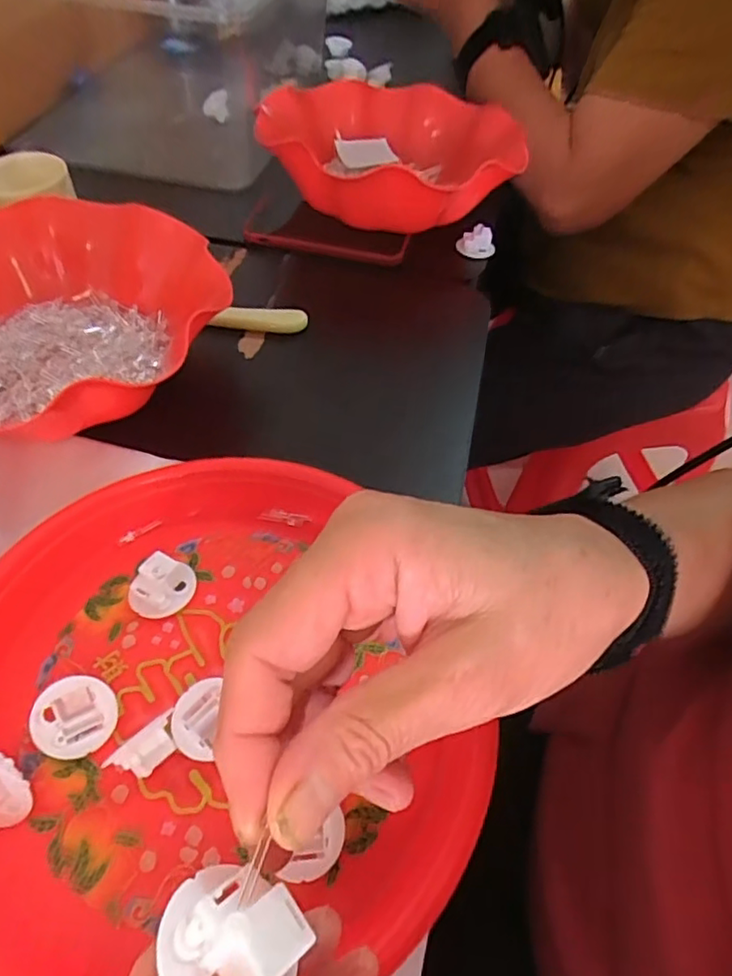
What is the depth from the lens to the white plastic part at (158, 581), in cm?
29.5
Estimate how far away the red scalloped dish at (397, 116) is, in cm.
52.7
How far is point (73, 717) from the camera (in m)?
0.253
